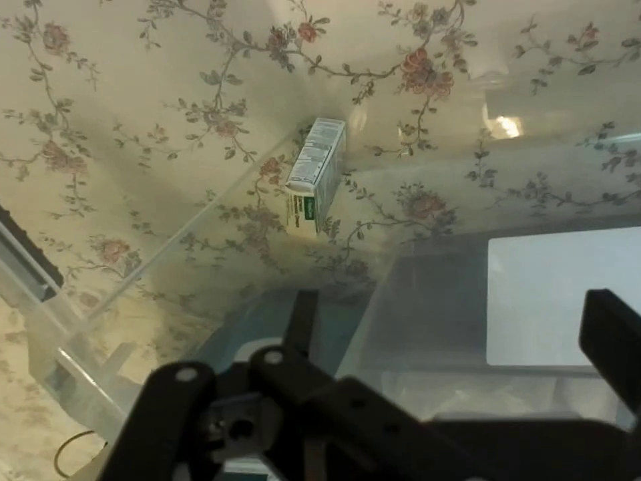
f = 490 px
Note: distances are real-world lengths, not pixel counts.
- Let me check the distance from the spot at pixel [419, 51] to the spot at pixel [501, 101]. No need to be exact.
- 7 centimeters
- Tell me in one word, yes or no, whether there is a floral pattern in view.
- Yes
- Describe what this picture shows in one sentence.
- A black robotic gripper is seen in front of a floral-patterned surface with a small white and green box on it, next to clear plastic and a pale rectangular panel.
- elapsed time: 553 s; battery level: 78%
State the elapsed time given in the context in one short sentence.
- The elapsed time is 553 s.
- For this image, determine the depth of the spot at pixel [275, 367]. No need to be exact.
- 11 centimeters
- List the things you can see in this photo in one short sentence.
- There is a small white box with green markings, a floral-patterned surface, clear plastic panels, a white rectangular panel and a black gripper.
- How far is the spot at pixel [382, 47] located from the point located at [315, 173]? No need to be exact.
- 11 centimeters
